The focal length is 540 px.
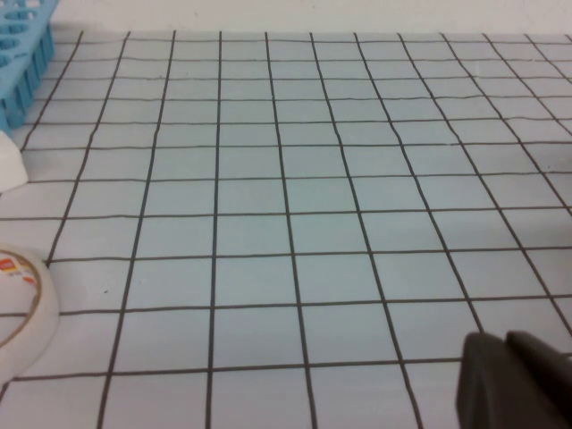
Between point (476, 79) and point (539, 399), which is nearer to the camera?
point (539, 399)

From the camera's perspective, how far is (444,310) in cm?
29.5

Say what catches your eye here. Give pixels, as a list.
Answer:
- white cube (7, 166)

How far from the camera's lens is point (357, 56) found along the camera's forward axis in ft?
1.706

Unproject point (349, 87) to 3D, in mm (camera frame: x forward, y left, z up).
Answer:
(475, -62, 118)

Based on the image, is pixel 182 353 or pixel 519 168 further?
pixel 519 168

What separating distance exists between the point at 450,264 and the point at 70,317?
213mm

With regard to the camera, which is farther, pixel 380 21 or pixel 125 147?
pixel 380 21

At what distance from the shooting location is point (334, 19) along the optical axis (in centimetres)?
54.8

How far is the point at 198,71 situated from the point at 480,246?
286mm

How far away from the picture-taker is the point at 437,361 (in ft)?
0.887

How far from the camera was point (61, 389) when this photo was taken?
246mm

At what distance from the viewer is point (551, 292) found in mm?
309

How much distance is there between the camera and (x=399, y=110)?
452 mm

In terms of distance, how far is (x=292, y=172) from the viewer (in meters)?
0.378

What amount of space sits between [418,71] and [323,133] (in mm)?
148

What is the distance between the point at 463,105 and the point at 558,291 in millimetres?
207

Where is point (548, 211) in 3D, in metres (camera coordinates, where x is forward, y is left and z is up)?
(0.364, -0.180, 0.007)
